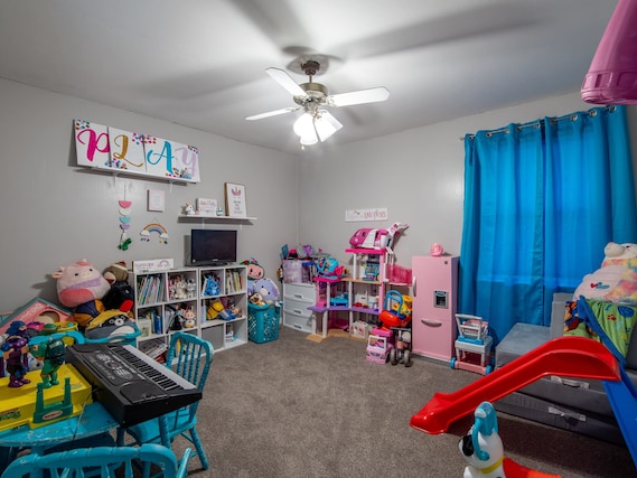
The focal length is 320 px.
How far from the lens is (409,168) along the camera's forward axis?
378 cm

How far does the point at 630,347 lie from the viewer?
2.07m

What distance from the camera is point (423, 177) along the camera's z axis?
12.1 feet

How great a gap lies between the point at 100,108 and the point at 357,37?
7.78ft

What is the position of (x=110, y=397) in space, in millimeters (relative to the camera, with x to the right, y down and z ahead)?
(-675, 514, 1016)

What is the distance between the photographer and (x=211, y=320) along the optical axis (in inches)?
137

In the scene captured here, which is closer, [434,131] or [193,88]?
[193,88]

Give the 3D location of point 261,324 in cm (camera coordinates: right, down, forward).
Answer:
(-66, 97, 367)

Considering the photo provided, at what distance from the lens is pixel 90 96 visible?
106 inches

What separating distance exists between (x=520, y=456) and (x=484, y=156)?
246cm

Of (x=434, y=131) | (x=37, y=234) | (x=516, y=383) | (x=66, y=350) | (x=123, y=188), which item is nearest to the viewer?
(x=66, y=350)

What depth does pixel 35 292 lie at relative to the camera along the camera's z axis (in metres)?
2.51

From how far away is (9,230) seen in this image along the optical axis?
2.39m

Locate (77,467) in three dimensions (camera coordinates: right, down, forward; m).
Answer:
(-0.55, 0.52, 0.71)

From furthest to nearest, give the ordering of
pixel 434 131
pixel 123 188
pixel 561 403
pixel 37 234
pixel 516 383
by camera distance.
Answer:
pixel 434 131, pixel 123 188, pixel 37 234, pixel 561 403, pixel 516 383

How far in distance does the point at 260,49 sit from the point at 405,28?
90cm

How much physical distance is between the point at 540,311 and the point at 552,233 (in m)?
0.69

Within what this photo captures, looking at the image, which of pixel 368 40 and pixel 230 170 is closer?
pixel 368 40

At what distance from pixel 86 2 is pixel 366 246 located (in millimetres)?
3101

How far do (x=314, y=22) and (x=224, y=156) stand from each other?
2.31 metres

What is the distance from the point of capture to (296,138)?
12.9 feet

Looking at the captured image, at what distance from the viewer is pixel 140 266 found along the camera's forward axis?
9.79 ft
